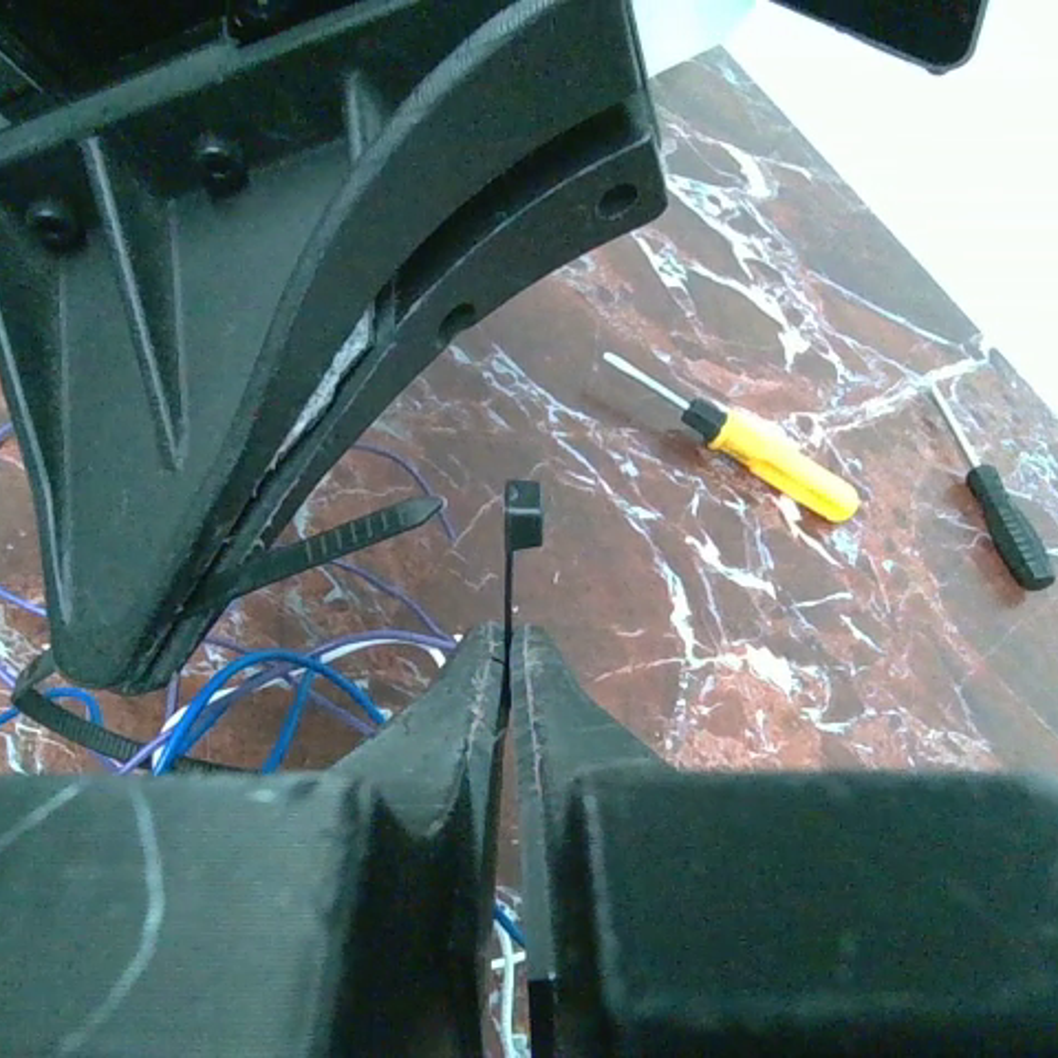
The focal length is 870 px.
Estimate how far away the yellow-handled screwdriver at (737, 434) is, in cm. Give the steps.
Real span ≈ 13.0 cm
Endpoints: (605, 353), (857, 507)
Span in the image = √((857 - 605)² + (507 - 353)²) = 295 px
Depth = focal length · real span / span in the image = 870 · 13.0 / 295 = 38.3 cm
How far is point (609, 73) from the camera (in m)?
0.12
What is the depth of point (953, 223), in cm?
63.8
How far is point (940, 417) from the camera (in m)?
0.49
